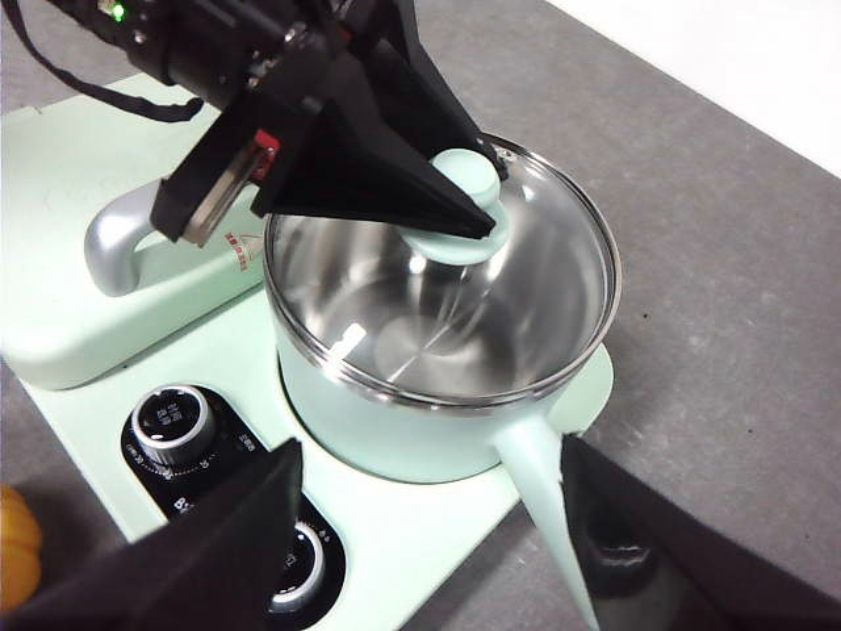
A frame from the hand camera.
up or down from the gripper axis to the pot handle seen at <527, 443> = Down.
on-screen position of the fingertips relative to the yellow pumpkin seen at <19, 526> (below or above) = Above.
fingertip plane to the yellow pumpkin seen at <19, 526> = 11.4 cm.
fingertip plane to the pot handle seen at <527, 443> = 10.2 cm.
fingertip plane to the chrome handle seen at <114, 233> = 16.2 cm.
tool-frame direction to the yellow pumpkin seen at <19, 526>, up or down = Down.
